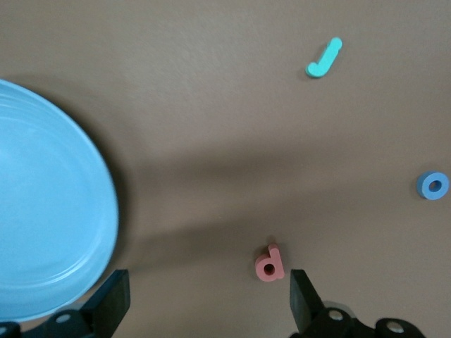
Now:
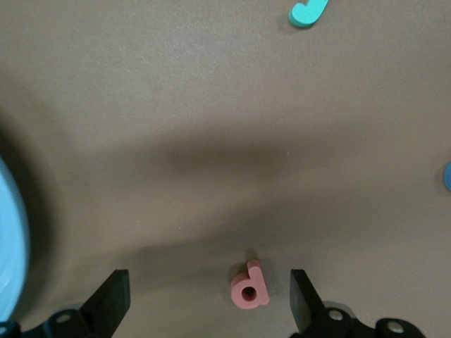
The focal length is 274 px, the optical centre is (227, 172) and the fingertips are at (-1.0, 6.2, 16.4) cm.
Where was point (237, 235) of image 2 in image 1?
[261, 224]
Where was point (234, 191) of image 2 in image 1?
[260, 191]
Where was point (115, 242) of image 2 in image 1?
[172, 226]
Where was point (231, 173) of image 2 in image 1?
[258, 177]
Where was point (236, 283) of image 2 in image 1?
[260, 261]
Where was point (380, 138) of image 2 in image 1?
[368, 155]
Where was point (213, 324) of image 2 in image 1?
[240, 293]
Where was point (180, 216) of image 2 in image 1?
[220, 208]
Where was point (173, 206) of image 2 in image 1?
[215, 200]
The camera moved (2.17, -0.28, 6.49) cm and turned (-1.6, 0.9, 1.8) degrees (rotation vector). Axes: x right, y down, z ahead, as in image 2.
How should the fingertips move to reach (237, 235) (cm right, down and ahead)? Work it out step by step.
Match in image 1: (261, 224)
Lens distortion: small
Corrected for the turn = (261, 224) rotated by (1.6, -0.9, -1.8) degrees = (258, 215)
Parallax in x = 258 - 237 = 21 px
Pixels from centre = 258 - 227 = 31 px
Depth = (focal length * move right - pixels from centre * move ahead) / parallax = (274 * 2.17 - 31 * 6.49) / 21 = (594.58 - 201.19) / 21 = 393.39 / 21 = 18.7 cm
Right of the camera = (x - centre x) * depth / focal length = (237 - 227) * 18.7 / 274 = 0.7 cm
Down from the camera = (y - centre y) * depth / focal length = (235 - 172) * 18.7 / 274 = 4.3 cm
From the fingertips = (right, down, depth) - fingertips = (0.7, 4.3, 18.7) - (-1.0, 6.2, 16.4) = (1.7, -1.9, 2.3) cm
Would closing now pinch that exact spot? no
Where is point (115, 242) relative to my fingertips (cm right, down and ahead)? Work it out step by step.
Match in image 1: (172, 226)
Lens distortion: small
Corrected for the turn = (172, 226) rotated by (1.6, -0.9, -1.8) degrees = (169, 220)
Parallax in x = 169 - 115 = 54 px
Pixels from centre = 169 - 227 = -58 px
Depth = (focal length * move right - pixels from centre * move ahead) / parallax = (274 * 2.17 - (-58) * 6.49) / 54 = (594.58 - (-376.42)) / 54 = 971 / 54 = 18.0 cm
Right of the camera = (x - centre x) * depth / focal length = (115 - 227) * 18.0 / 274 = -7.4 cm
Down from the camera = (y - centre y) * depth / focal length = (242 - 172) * 18.0 / 274 = 4.6 cm
From the fingertips = (right, down, depth) - fingertips = (-7.4, 4.6, 18.0) - (-1.0, 6.2, 16.4) = (-6.4, -1.6, 1.6) cm
Would closing now pinch that exact spot? no
